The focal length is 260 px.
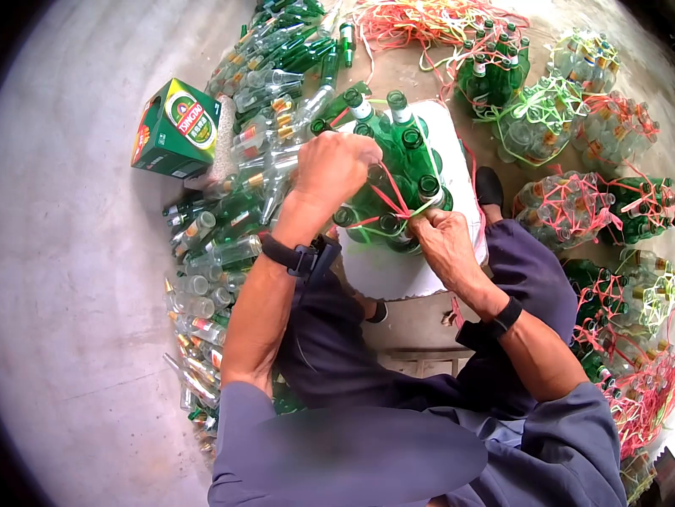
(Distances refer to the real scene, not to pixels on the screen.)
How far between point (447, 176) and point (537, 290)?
33.2 centimetres

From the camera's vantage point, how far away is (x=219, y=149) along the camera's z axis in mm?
905

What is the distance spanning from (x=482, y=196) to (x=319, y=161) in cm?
53.4

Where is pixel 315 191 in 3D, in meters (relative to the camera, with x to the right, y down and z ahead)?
(-0.025, -0.067, 0.277)

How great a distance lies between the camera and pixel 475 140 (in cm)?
67.4

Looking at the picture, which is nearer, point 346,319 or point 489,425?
point 489,425

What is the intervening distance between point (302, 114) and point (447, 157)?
58.8cm

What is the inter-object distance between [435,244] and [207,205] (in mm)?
942

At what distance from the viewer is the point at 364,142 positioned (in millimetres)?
289

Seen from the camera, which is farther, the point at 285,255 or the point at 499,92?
the point at 499,92

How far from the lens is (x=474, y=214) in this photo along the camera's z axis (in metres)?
0.498

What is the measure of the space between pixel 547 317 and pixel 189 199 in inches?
46.61

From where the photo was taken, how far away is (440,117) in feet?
1.702

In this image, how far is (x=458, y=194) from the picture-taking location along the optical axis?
0.511 metres

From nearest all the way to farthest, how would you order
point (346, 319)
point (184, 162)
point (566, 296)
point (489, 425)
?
point (566, 296), point (489, 425), point (346, 319), point (184, 162)

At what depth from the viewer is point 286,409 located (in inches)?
31.40

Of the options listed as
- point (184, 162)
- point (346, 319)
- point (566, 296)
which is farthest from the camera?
point (184, 162)

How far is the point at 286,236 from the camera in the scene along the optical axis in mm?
285

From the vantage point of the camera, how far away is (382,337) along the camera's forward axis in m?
0.809

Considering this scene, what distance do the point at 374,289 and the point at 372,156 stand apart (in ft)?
1.061

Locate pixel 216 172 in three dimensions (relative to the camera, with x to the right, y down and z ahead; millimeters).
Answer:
(-473, -309, 897)

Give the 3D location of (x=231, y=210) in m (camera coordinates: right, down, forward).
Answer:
(-0.371, -0.148, 0.849)
